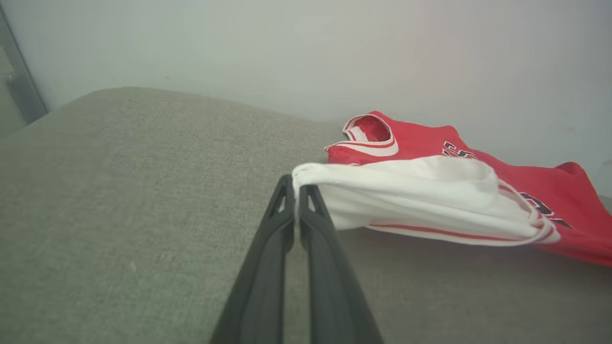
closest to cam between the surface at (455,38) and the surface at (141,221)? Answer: surface at (141,221)
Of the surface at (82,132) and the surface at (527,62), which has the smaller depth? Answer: surface at (82,132)
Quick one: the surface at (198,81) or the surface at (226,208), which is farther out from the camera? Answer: surface at (198,81)
